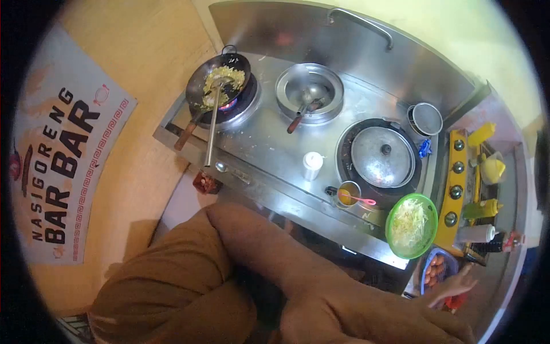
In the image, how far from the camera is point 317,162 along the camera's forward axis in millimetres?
509

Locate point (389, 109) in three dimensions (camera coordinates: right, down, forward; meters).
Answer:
(0.529, -0.291, 0.698)

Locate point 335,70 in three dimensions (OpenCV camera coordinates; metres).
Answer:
(0.286, -0.508, 0.767)

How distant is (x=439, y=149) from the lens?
0.569m

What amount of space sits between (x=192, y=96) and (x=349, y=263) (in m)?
1.200

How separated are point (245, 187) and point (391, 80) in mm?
901

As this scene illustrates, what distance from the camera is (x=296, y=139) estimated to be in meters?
0.734

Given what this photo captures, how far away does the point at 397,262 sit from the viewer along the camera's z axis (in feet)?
1.647

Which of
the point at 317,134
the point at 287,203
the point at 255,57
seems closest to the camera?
the point at 287,203

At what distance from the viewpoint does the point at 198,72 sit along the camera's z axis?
757mm

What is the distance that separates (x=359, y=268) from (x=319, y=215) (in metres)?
0.483

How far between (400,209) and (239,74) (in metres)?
0.932

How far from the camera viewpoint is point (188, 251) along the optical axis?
16.1 cm

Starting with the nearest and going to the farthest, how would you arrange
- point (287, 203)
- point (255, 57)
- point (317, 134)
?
point (287, 203) < point (317, 134) < point (255, 57)

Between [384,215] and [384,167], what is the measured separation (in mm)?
206

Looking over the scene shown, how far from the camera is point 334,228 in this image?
0.599 m

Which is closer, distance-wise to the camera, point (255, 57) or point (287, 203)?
point (287, 203)

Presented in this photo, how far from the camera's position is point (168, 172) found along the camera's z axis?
4.030ft

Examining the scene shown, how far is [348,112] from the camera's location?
73.2cm

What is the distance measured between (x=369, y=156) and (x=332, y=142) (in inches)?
7.72

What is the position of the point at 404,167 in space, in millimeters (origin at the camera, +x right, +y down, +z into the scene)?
(451, -10, 524)

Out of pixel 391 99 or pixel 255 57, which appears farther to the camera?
pixel 255 57
